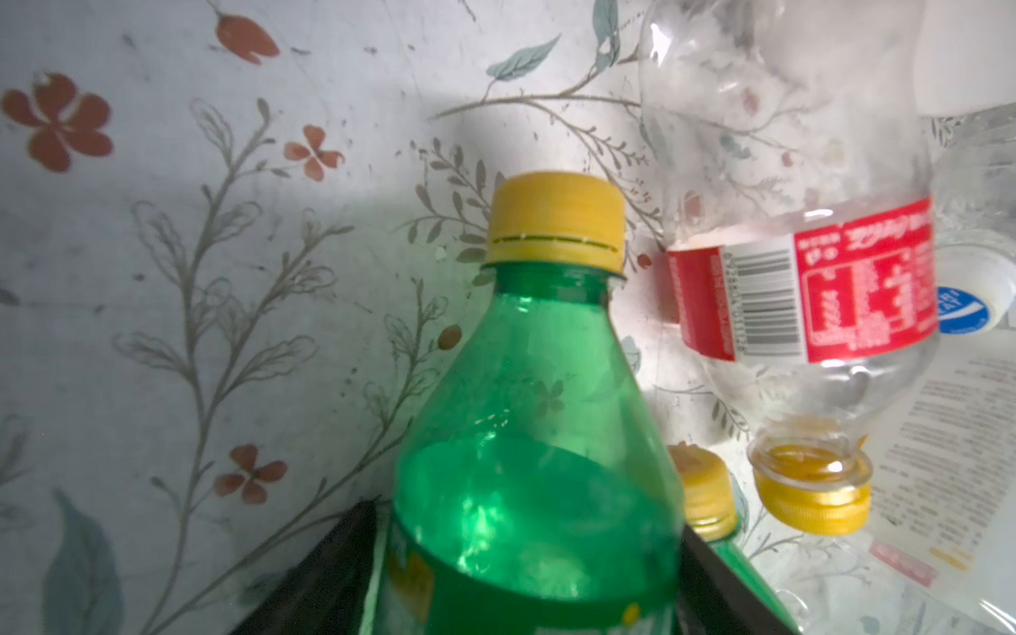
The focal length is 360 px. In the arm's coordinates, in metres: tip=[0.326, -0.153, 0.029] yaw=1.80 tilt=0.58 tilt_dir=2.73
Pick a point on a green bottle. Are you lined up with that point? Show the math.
Green bottle: at (710, 508)
Where the gripper would land: (484, 492)
Offset right in the picture: about 0.062 m
Offset up in the picture: about -0.002 m
Picture right, in the arm's axes = (cos(yaw), sin(yaw)) = (cos(1.80), sin(1.80)) = (-0.227, 0.974)
Picture up, in the arm's axes = (-sin(yaw), cos(yaw)) = (-0.974, -0.227)
Move = offset right * picture right + offset up * picture up = 0.062 * (-0.227, 0.974) + (-0.002) * (-0.974, -0.227) = (-0.012, 0.061) m
Target = tip + move = (0.326, -0.153) + (-0.012, 0.061) = (0.314, -0.092) m
Length of the move = sqrt((-0.012)^2 + 0.061^2) = 0.062 m
Lined up (within 0.02 m)? 0.062 >= 0.02, so no
